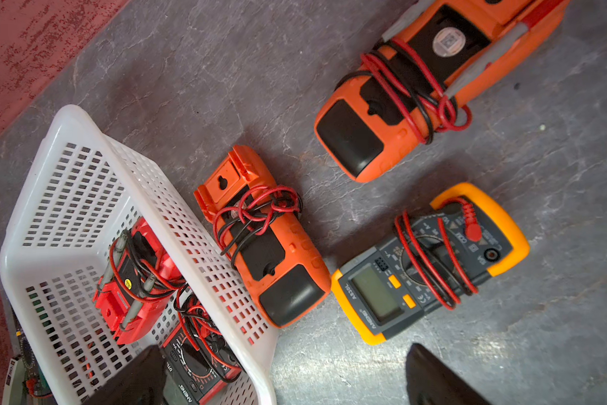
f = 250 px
Tell me how much farther the gripper must advance to line up with the yellow multimeter at column 432, row 259. Roughly is fine. Reply in plain English.
Answer: Looks like 0.09 m.
Figure out whether the yellow multimeter at column 432, row 259 lies left or right of the hand. Reply in plain English.
Answer: From what I can see, right.
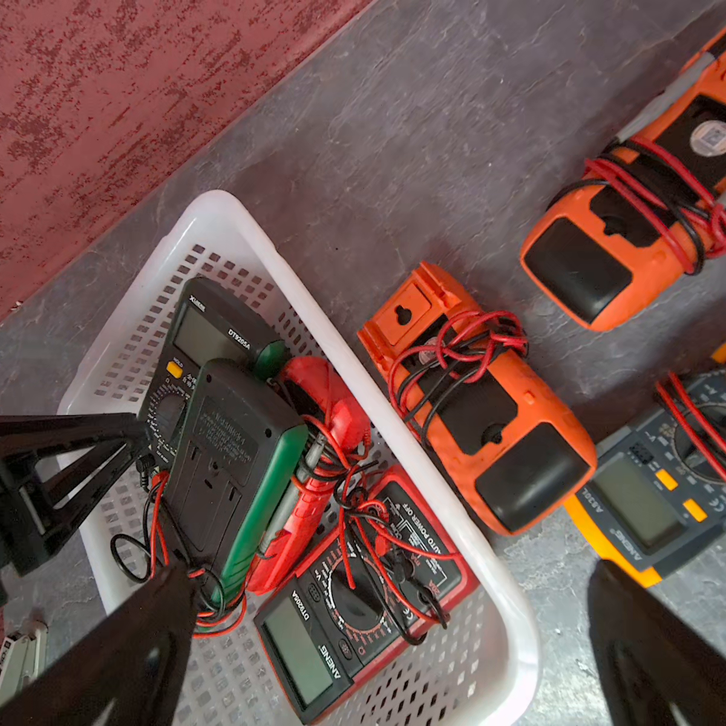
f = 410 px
Tell me how much farther the gripper must advance to line up with the yellow meter at column 721, row 452. Roughly is fine. Reply in plain English.
Answer: Looks like 0.10 m.
Figure out whether the white basket at column 326, row 330 lies left or right of the hand. Reply in plain English.
Answer: From what I can see, left.
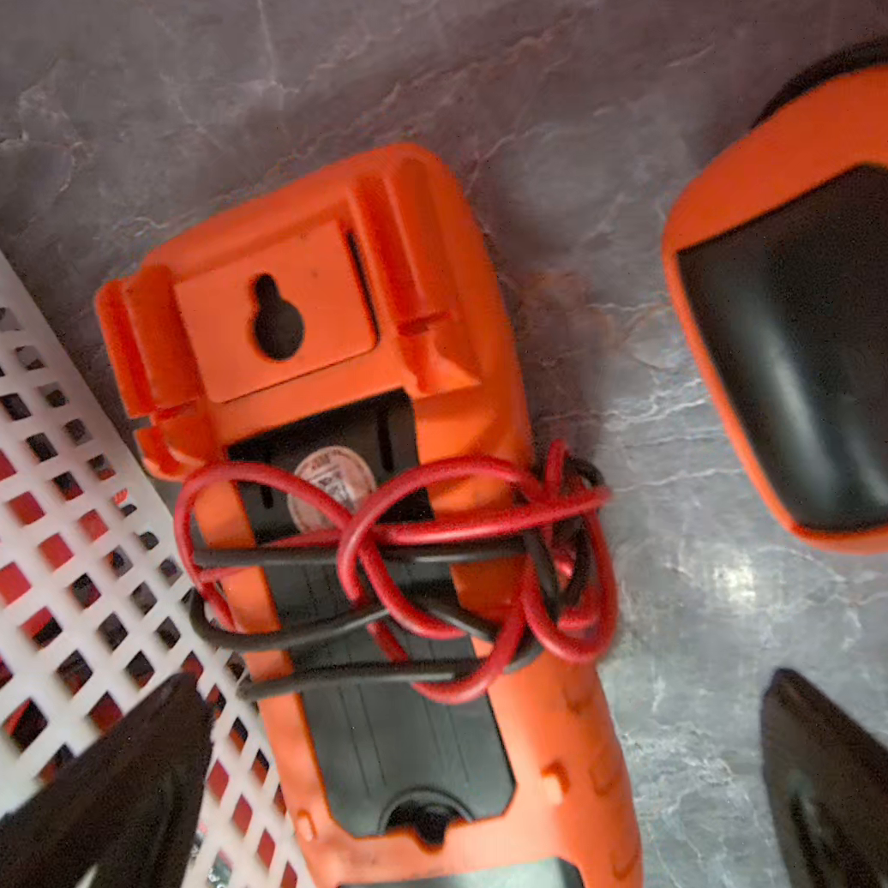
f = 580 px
Tell me how much farther the gripper must advance to line up with the inner meter at column 356, row 303. Roughly is fine. Reply in plain English.
Answer: Looks like 0.04 m.
Figure out whether the inner meter at column 356, row 303 lies left or right of the hand. Reply in plain English.
Answer: From what I can see, left.
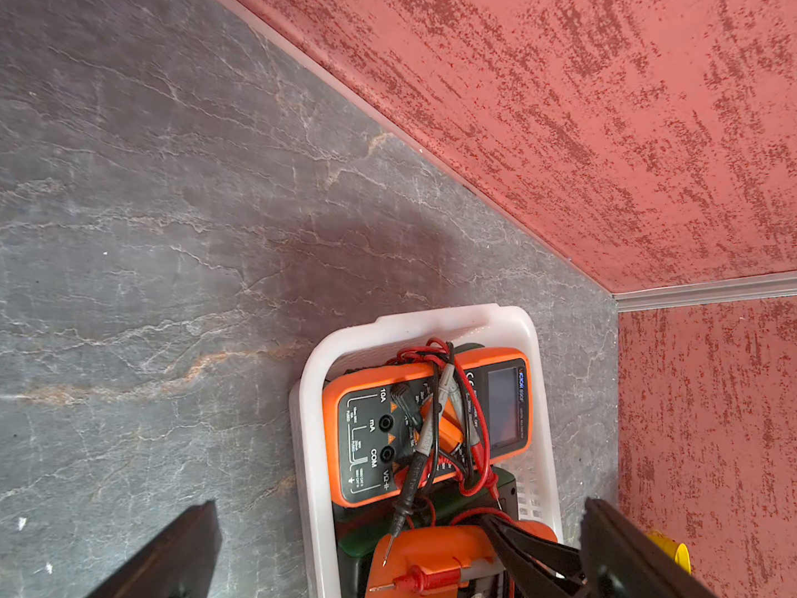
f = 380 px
Tell me how much farther the gripper must advance to line up with the orange multimeter at column 421, row 560. Roughly is fine. Reply in plain English.
Answer: Looks like 0.07 m.
Figure out whether the orange multimeter at column 421, row 560 lies left or right of the hand. Reply in plain English.
Answer: From what I can see, right.
